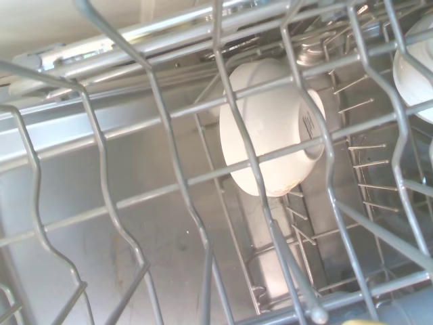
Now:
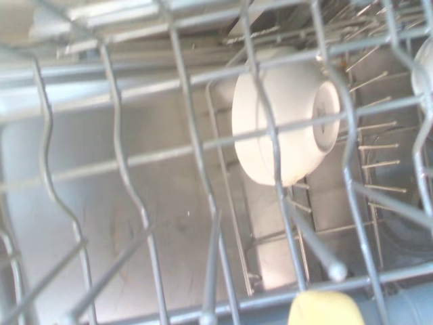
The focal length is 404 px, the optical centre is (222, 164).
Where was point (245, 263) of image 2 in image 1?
[248, 276]
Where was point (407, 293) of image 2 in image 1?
[400, 303]
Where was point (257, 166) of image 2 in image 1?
[249, 180]
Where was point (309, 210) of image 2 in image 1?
[305, 218]
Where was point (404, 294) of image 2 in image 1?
[396, 305]
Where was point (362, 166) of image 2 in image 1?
[354, 166]
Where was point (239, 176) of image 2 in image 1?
[233, 187]
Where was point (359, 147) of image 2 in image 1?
[349, 148]
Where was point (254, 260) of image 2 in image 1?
[257, 271]
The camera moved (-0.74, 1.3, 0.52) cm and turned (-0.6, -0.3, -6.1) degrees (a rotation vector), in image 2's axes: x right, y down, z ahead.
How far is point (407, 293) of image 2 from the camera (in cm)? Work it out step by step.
In image 1: (400, 303)
Lens distortion: small
With the camera's turn undone = (400, 303) rotated by (0.6, 0.3, 6.1) degrees = (386, 317)
Parallax in y = 317 − 293 = 24 px
Pixels from centre = 317 − 164 = 153 px
Depth = (focal length × move down − pixels from centre × move ahead) / parallax = (404 × 1.3 − 153 × 0.52) / 24 = (525.2 − 79.56) / 24 = 445.64 / 24 = 18.6 cm
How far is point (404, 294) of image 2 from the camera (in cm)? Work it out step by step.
In image 1: (396, 305)
Lens distortion: small
With the camera's turn undone = (396, 305) rotated by (0.6, 0.3, 6.1) degrees = (382, 318)
Parallax in y = 318 − 294 = 24 px
Pixels from centre = 318 − 164 = 154 px
Depth = (focal length × move down − pixels from centre × move ahead) / parallax = (404 × 1.3 − 154 × 0.52) / 24 = (525.2 − 80.08) / 24 = 445.12 / 24 = 18.5 cm
